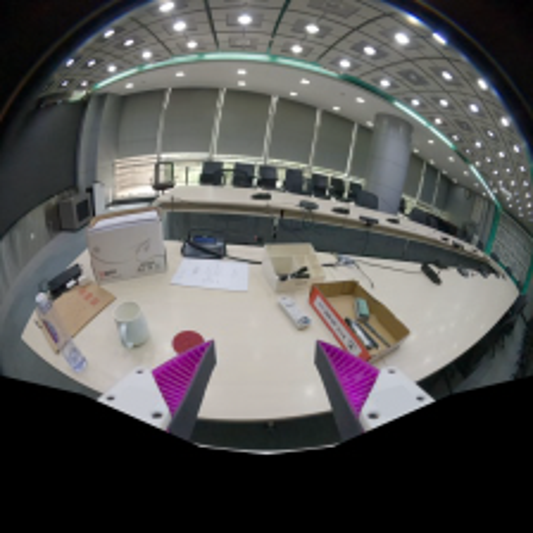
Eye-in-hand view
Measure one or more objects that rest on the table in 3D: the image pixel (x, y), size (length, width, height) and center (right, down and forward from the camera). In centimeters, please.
1. white mug: [132, 327]; [10.0, 8.4, 10.2]; [-36.1, 15.9, 44.9] cm
2. white remote control: [289, 305]; [13.4, 5.2, 2.7]; [8.8, 15.4, 66.1] cm

